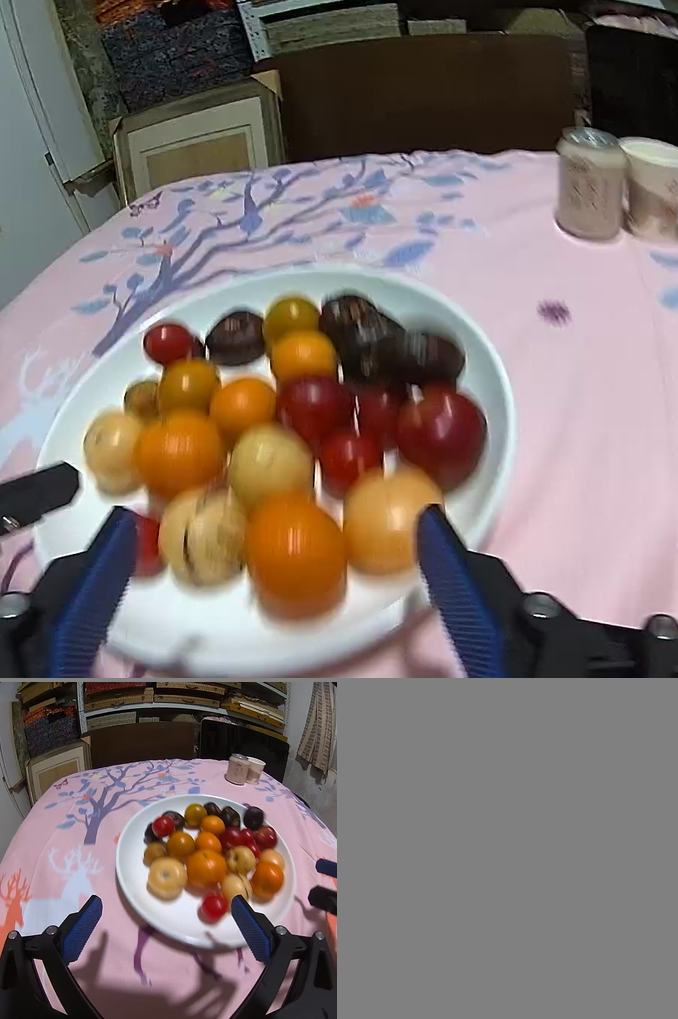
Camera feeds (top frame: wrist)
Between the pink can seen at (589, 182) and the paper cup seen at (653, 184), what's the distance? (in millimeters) About 65 millimeters.
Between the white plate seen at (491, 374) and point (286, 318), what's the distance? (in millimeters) About 122 millimeters.
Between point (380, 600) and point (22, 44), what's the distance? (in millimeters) About 1736 millimeters.
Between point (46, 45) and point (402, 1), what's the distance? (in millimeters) About 1148 millimeters.
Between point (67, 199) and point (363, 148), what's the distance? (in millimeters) About 995 millimeters.
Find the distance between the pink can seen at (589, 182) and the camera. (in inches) About 13.5 inches.
